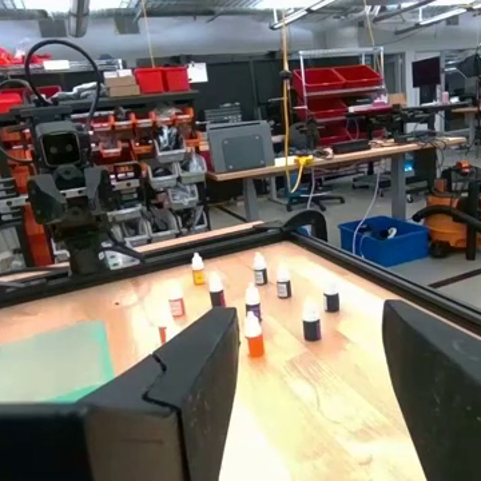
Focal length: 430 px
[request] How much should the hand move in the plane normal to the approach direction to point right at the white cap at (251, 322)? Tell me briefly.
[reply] 0.031 m left and 0.183 m down.
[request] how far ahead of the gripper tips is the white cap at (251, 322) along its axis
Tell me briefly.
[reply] About 0.300 m along the axis.
